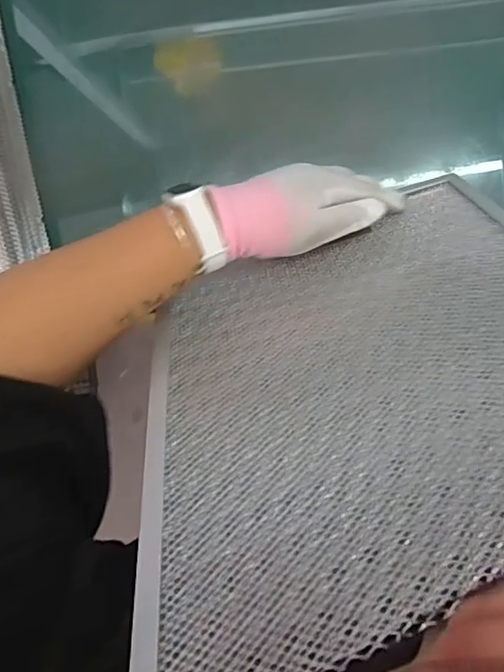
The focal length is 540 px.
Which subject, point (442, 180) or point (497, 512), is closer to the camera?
point (497, 512)

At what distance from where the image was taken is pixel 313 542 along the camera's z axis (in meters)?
0.261

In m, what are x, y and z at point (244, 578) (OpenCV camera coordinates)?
(0.001, 0.102, 0.263)

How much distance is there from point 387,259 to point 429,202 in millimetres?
90

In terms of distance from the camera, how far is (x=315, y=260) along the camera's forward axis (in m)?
0.425

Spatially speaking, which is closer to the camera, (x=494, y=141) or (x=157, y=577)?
(x=157, y=577)

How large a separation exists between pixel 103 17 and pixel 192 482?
2.730 ft

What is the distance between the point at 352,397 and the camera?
0.313 metres

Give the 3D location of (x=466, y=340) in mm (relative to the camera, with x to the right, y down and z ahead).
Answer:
(128, 2, 311)

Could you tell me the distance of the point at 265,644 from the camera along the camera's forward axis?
0.238m

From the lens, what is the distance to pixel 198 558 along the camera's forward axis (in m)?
0.277

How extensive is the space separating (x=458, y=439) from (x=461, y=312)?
0.303ft

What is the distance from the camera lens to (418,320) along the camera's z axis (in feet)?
1.107

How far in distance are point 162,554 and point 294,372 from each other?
0.385ft

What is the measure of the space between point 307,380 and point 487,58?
39.60 inches

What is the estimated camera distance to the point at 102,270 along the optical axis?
1.247 feet

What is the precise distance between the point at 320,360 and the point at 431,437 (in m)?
0.090

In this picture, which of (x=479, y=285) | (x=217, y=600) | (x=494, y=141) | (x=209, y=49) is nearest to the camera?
(x=217, y=600)

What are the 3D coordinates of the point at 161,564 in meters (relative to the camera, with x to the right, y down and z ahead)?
(-0.037, 0.100, 0.281)

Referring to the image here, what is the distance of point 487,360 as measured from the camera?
295 mm

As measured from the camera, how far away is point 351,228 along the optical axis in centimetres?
40.2

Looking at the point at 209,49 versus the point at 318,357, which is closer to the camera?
the point at 318,357

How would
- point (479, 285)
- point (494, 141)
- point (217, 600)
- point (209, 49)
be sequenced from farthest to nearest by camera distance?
point (494, 141)
point (209, 49)
point (479, 285)
point (217, 600)
